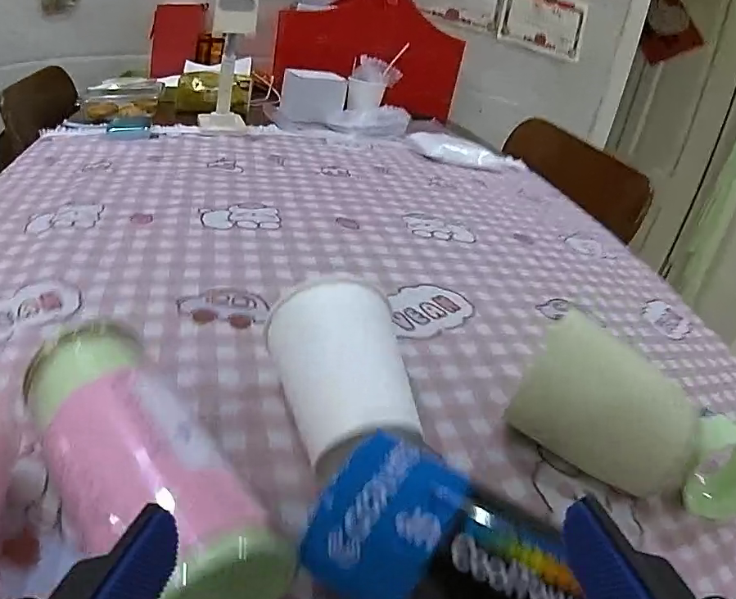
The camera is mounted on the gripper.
What depth would a depth sensor at the camera report for the pink bottle at (x=151, y=466)?
A: 15 cm
B: 32 cm
A
Is the blue-capped can at (x=446, y=564) nearer than 8 cm to the camera or not?
A: Yes
B: No
B
Which one is more distant from the lens: the surface at (x=381, y=435) or the surface at (x=372, y=347)?
A: the surface at (x=372, y=347)
B: the surface at (x=381, y=435)
A
The surface at (x=580, y=74) is less than 76 cm from camera, true?
A: Yes
B: No
B
Guess how far the surface at (x=711, y=108) is from the lens.
A: 175 cm
B: 117 cm
A
Ranking the surface at (x=729, y=10) and the surface at (x=45, y=313) by distance from the camera, which comes out farther?
A: the surface at (x=45, y=313)
B: the surface at (x=729, y=10)
B
Checking: how far is the blue-capped can at (x=446, y=564) from the pink bottle at (x=151, y=466)?
A: 6 cm
B: 16 cm
C: 10 cm
D: 4 cm
C
